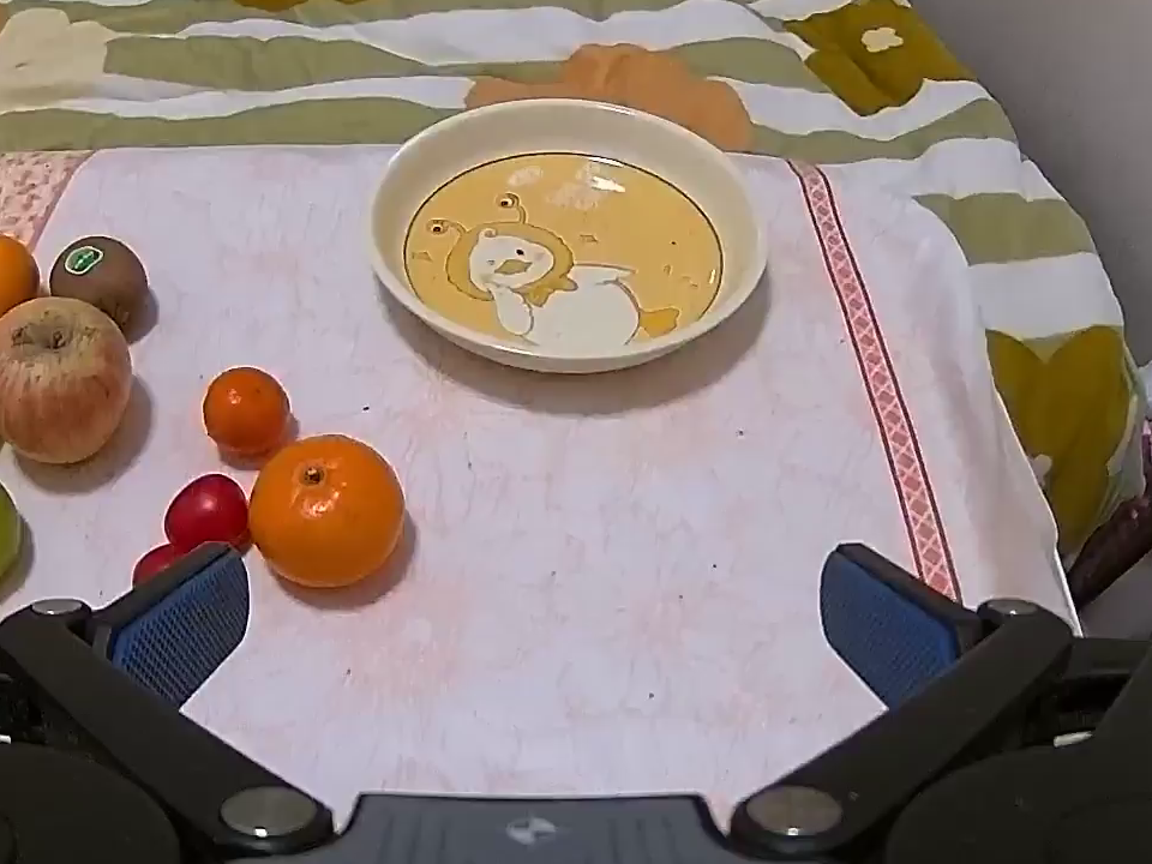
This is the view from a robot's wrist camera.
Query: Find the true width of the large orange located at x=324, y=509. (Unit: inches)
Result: 2.3 in.
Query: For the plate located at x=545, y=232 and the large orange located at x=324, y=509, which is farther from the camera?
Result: The plate.
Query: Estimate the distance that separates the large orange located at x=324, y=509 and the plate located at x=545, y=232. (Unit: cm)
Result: 21.3 cm.
